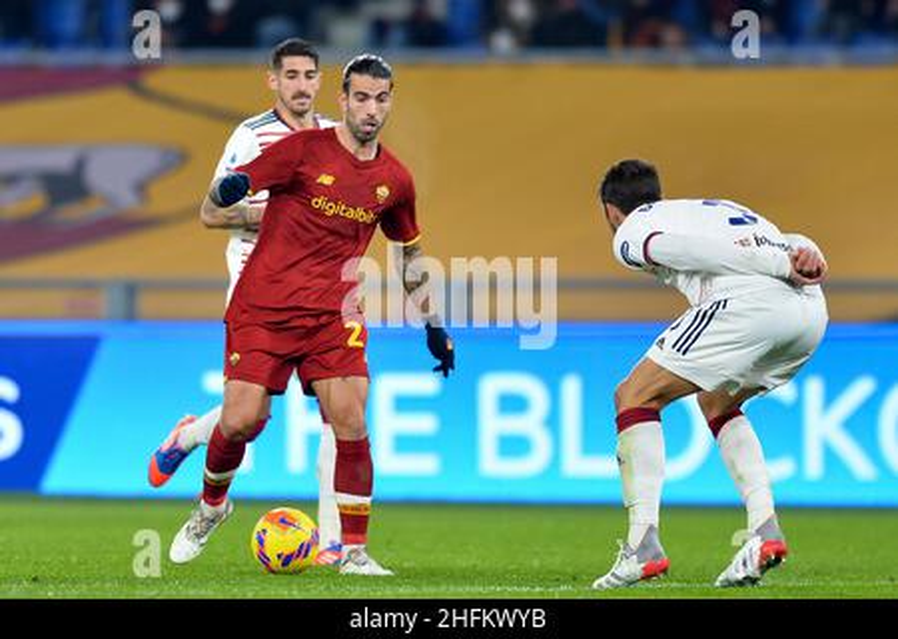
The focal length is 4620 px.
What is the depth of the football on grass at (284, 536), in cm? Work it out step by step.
Edge pixels: (251, 540), (318, 540)
Actual size: about 28.1 cm
Apparent size = 318 - 251 = 67 px
Distance from the camera = focal length * actual size / apparent size = 4620 * 28.1 / 67 = 1937.6 cm
